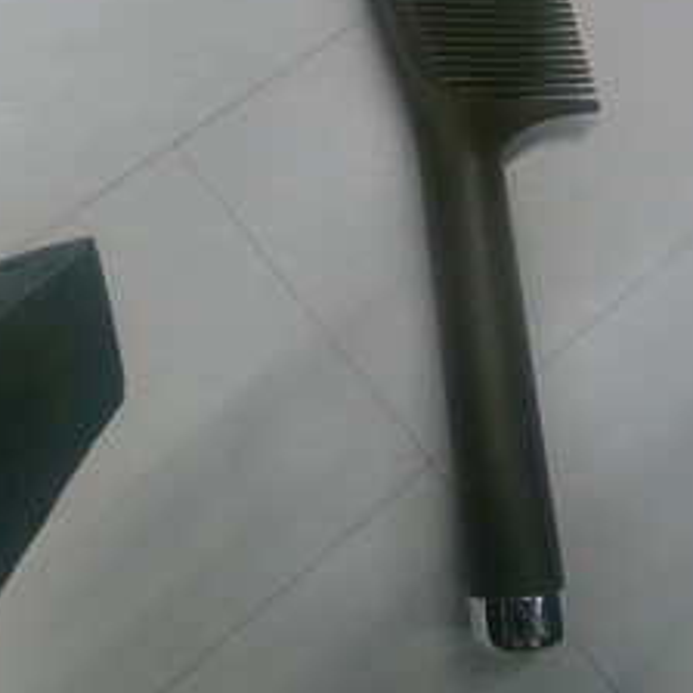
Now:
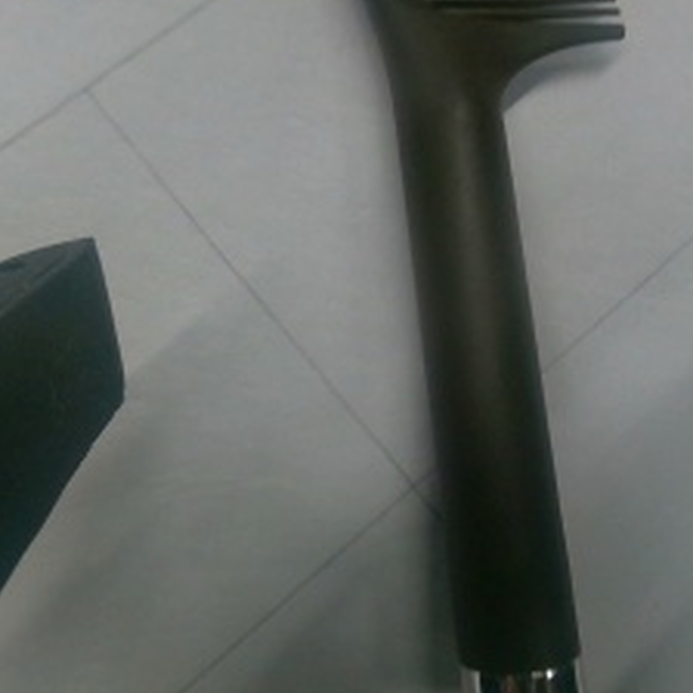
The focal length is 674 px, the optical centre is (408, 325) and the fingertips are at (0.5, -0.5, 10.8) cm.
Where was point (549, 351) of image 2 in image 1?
[541, 354]
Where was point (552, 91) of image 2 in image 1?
[543, 150]
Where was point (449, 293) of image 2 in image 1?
[462, 304]
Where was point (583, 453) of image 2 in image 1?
[571, 441]
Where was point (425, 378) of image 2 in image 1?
[441, 373]
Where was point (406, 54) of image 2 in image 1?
[429, 120]
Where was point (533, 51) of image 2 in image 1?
[527, 120]
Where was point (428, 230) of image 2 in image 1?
[445, 255]
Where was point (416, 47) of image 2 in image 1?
[436, 115]
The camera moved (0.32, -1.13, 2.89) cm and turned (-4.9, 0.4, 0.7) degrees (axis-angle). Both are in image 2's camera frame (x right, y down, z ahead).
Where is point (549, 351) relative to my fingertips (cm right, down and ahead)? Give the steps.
Match in image 1: (541, 354)
Lens distortion: small
Corrected for the turn = (541, 354) rotated by (4.9, -0.4, -0.7) degrees = (536, 295)
Shift in y = 295 − 351 = -56 px
Pixels from centre = 295 − 325 = -30 px
Depth = (focal length × move down − pixels from centre × move ahead) / shift = (674 × (-1.13) − (-30) × 2.89) / (-56) = (-761.62 − (-86.7)) / (-56) = -674.92 / (-56) = 12.1 cm
Right of the camera = (x − centre x) × depth / focal length = (549 − 408) × 12.1 / 674 = 2.5 cm
Down from the camera = (y − centre y) × depth / focal length = (351 − 325) × 12.1 / 674 = 0.5 cm
Offset = (right, down, depth) − fingertips = (2.5, 0.5, 12.1) − (0.5, -0.5, 10.8) = (2.0, 1.0, 1.3) cm
Between the fingers? maybe
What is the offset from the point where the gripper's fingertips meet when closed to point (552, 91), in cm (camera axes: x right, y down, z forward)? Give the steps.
Match in image 1: (543, 150)
Lens distortion: small
Corrected for the turn = (543, 150) rotated by (4.9, -0.4, -0.7) degrees = (539, 86)
Shift in x = 539 − 552 = -13 px
Pixels from centre = 539 − 408 = 131 px
Depth = (focal length × move right − pixels from centre × move ahead) / shift = (674 × 0.32 − 131 × 2.89) / (-13) = (215.68 − 378.59) / (-13) = -162.91 / (-13) = 12.5 cm
Right of the camera = (x − centre x) × depth / focal length = (552 − 408) × 12.5 / 674 = 2.7 cm
Down from the camera = (y − centre y) × depth / focal length = (91 − 325) × 12.5 / 674 = -4.3 cm
Offset = (right, down, depth) − fingertips = (2.7, -4.3, 12.5) − (0.5, -0.5, 10.8) = (2.2, -3.8, 1.7) cm
Between the fingers? no
